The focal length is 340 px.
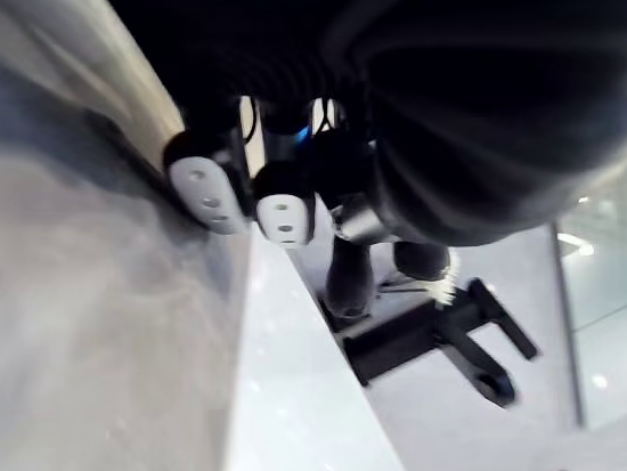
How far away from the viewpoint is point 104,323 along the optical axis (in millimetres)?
62

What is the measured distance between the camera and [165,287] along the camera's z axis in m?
0.083

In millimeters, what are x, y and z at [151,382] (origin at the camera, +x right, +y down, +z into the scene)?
(-34, 31, 72)

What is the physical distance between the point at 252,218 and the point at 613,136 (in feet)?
0.285

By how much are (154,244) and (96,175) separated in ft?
0.063

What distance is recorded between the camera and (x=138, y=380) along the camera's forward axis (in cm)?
6.8

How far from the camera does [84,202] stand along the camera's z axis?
0.217ft

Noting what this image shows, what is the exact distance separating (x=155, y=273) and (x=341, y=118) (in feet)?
0.187

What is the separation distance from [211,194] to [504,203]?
0.071 m

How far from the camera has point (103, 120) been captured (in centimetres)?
8.5

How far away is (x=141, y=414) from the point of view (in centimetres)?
6.7

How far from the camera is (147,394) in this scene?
0.070 meters

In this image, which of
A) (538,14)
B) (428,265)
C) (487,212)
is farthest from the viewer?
(428,265)

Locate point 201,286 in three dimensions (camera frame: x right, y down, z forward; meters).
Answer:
(-0.032, 0.015, 0.101)

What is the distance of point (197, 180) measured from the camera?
0.089 meters

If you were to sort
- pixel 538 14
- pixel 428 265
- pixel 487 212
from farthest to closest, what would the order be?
pixel 428 265
pixel 487 212
pixel 538 14

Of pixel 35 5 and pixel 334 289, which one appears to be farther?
pixel 334 289

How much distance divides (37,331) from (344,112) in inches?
2.70

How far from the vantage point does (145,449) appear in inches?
2.65

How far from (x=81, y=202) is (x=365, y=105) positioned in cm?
5.7

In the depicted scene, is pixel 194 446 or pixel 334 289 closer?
pixel 194 446

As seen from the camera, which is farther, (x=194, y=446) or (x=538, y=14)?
(x=194, y=446)

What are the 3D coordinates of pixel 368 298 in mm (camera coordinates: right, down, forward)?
(19, 22, 117)
